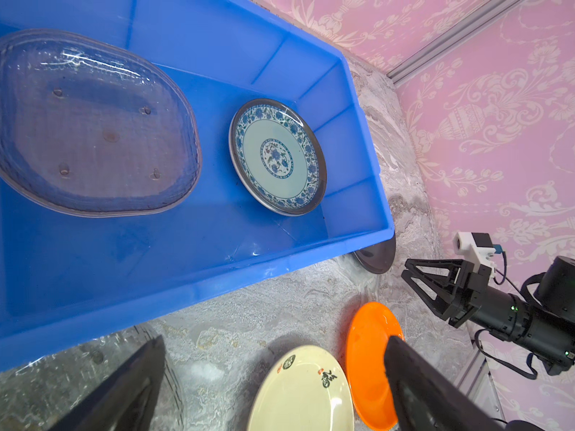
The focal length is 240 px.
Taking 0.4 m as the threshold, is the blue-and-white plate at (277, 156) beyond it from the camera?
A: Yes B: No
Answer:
B
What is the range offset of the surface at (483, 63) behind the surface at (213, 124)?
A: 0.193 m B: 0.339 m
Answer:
B
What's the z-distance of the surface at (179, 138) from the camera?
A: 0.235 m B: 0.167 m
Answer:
A
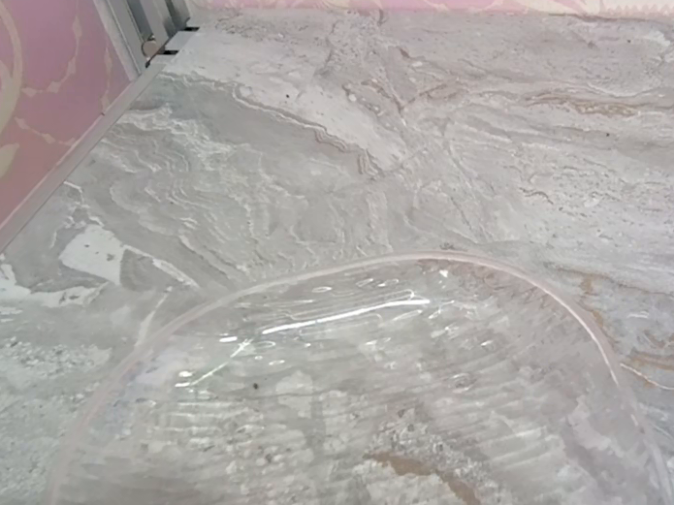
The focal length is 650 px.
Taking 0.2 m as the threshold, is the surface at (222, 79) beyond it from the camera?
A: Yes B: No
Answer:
A
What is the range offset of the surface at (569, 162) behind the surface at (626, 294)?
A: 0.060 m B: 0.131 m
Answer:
A
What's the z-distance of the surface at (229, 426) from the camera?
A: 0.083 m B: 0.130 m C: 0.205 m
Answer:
C
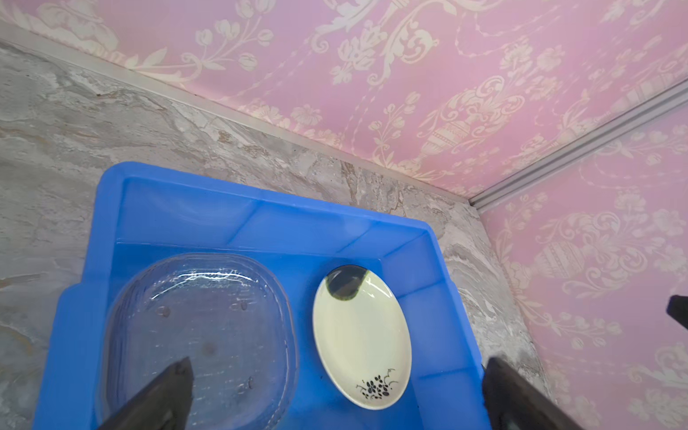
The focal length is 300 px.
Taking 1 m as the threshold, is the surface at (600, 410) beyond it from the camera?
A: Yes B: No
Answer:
B
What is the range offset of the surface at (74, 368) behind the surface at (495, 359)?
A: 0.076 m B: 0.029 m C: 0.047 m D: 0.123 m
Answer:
C
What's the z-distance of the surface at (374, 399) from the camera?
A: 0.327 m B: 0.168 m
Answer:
A
